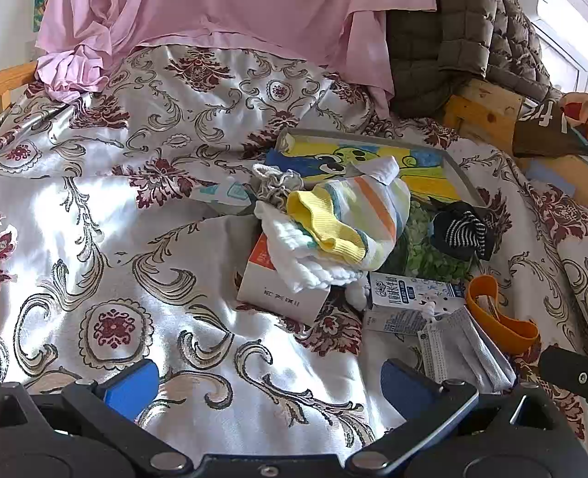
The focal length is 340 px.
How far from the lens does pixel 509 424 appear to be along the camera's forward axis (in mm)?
63

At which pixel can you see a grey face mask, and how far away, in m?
(468, 353), 0.255 m

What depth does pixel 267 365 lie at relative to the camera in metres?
0.239

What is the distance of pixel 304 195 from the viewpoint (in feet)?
1.087

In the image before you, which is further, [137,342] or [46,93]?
[46,93]

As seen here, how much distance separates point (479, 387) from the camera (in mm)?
236

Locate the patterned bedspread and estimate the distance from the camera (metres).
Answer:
[92,220], 0.312 metres

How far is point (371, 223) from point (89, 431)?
1.017ft

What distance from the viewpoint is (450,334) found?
0.893 feet

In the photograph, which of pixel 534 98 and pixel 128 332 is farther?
pixel 534 98

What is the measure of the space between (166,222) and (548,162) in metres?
0.719

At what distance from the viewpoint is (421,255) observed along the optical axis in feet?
1.175

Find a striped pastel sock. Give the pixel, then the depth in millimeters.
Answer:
(358,215), 345 millimeters

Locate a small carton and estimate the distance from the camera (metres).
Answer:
(280, 298), 0.304 metres

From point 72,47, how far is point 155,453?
1.185 meters

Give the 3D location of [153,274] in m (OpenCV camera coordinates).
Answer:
(-0.126, 0.030, 0.290)

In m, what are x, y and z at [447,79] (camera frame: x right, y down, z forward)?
(0.425, -0.450, 0.811)

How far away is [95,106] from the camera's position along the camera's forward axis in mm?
620

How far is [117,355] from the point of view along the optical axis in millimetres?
211

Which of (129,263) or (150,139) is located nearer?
(129,263)

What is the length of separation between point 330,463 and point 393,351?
0.900 ft

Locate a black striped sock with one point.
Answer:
[461,234]
